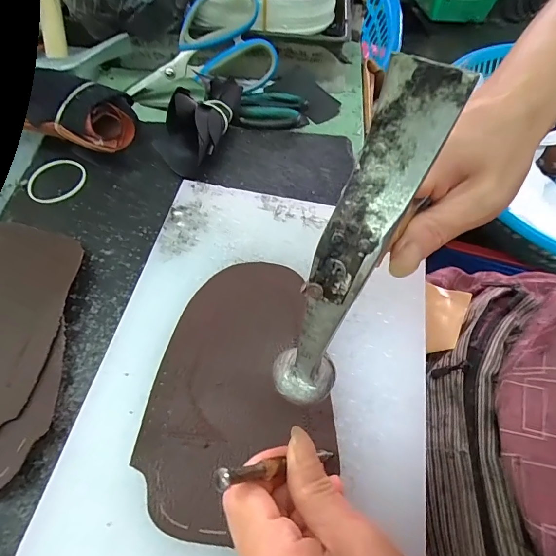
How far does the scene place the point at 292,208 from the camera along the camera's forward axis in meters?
0.30

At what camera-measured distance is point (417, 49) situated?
6.061 ft

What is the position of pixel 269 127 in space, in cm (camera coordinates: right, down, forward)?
(-0.8, -15.3, 38.3)

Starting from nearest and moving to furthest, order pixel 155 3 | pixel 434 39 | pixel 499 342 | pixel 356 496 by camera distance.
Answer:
pixel 356 496 < pixel 499 342 < pixel 155 3 < pixel 434 39

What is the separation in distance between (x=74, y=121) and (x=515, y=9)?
2070 mm

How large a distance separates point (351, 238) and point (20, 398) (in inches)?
9.05

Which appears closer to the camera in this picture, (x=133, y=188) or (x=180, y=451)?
(x=180, y=451)

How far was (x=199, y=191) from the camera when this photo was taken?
30.6 cm

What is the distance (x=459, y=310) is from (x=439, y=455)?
0.12 m

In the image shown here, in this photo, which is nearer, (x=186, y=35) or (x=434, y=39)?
(x=186, y=35)

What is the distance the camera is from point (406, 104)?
0.12 meters

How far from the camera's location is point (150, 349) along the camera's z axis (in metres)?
0.24

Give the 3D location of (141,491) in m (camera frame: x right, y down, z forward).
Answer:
(-0.071, 0.112, 0.198)

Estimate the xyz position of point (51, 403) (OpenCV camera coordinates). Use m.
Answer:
(-0.141, 0.078, 0.235)

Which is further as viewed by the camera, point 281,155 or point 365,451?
point 281,155

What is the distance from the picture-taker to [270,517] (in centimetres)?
14.5

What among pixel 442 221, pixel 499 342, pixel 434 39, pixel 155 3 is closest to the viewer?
pixel 442 221

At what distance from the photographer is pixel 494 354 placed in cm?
27.8

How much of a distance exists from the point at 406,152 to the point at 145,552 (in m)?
0.21

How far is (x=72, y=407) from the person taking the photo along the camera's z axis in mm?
245

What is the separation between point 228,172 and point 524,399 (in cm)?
28.6

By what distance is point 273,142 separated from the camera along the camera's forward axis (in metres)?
0.38

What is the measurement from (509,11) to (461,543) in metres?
2.12
